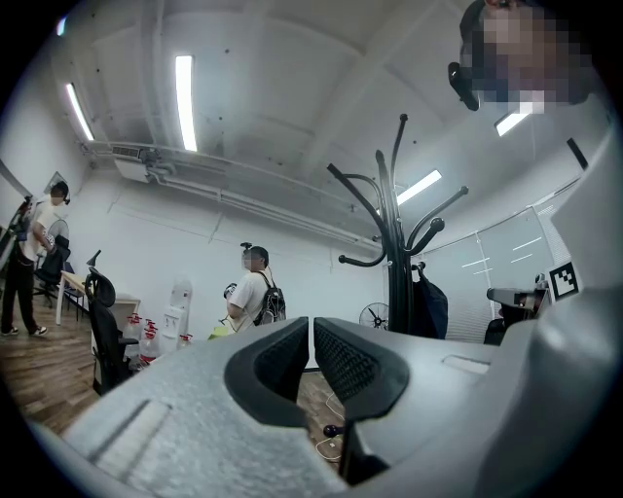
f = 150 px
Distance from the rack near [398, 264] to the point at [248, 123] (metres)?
3.006 metres
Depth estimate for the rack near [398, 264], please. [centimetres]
26.3 centimetres
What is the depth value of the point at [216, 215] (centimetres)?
258.0 centimetres
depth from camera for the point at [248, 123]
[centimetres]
196.4 centimetres
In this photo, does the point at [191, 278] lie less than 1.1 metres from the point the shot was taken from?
no
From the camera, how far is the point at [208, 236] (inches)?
94.0 inches
